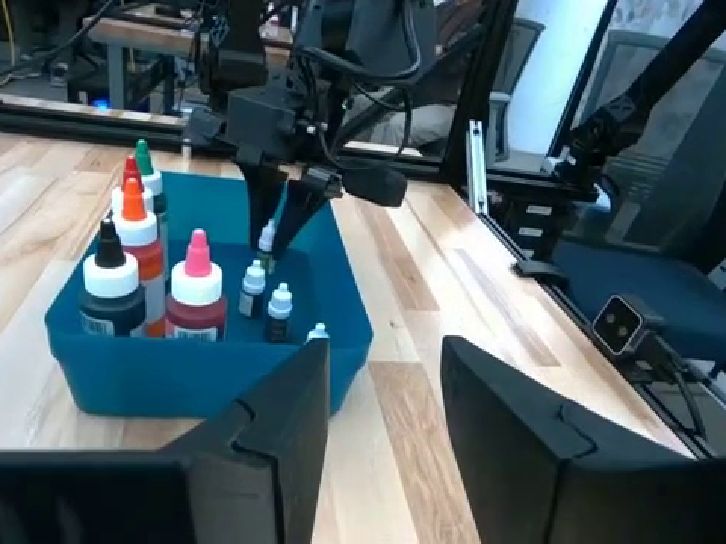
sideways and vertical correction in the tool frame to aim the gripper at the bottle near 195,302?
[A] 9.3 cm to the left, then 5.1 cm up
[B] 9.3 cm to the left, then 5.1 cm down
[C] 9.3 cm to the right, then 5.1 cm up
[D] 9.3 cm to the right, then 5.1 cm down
B
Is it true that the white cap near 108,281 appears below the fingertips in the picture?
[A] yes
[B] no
B
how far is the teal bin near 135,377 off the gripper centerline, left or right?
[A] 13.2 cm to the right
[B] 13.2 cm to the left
B
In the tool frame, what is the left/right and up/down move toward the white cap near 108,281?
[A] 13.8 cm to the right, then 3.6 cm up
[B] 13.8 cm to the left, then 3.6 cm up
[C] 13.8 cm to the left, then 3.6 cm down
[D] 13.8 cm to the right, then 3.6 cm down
C
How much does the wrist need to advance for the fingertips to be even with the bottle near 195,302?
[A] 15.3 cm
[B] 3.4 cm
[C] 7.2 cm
A
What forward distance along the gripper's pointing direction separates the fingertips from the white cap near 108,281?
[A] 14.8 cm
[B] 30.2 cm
A
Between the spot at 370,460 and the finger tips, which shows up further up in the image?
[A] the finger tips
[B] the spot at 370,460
A
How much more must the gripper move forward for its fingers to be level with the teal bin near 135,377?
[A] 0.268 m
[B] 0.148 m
B
